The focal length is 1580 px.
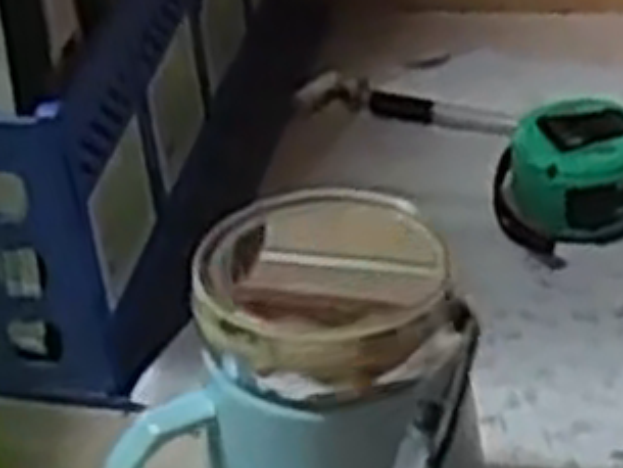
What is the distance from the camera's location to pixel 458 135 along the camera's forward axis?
73.1 centimetres

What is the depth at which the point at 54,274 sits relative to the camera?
1.894 feet

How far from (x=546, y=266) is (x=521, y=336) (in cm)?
4.3

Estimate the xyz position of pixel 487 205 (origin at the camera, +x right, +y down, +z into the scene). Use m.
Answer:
(0.076, -0.012, 0.692)

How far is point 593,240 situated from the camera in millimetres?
656

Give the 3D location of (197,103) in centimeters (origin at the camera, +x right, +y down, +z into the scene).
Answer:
(-4.8, -5.4, 66.4)

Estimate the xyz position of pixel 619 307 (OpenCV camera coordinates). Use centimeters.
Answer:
(12.0, 2.9, 61.7)

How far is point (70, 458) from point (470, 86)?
0.292 metres

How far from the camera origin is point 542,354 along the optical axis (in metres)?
0.602

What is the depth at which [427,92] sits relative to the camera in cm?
75.9

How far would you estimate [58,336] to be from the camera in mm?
593

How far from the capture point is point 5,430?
595 millimetres

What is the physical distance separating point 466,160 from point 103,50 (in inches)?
8.52

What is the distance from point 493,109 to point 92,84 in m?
0.248

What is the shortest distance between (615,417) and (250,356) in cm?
18.9

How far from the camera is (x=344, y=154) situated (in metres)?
0.736

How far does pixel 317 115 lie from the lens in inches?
29.82
